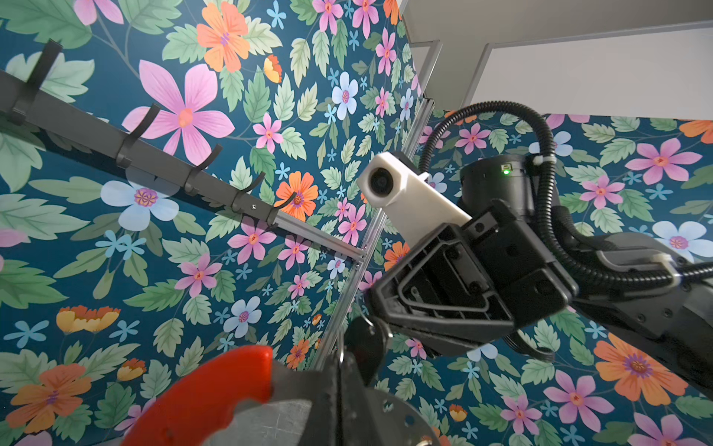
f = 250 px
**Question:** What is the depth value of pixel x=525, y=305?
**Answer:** 13.3 centimeters.

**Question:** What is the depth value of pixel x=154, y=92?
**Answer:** 31.8 centimeters.

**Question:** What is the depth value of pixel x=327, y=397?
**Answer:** 6.9 centimeters.

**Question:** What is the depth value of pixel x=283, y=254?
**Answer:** 57.3 centimeters.

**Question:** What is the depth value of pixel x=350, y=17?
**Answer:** 50.5 centimeters.

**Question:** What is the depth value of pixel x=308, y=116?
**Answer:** 50.6 centimeters.

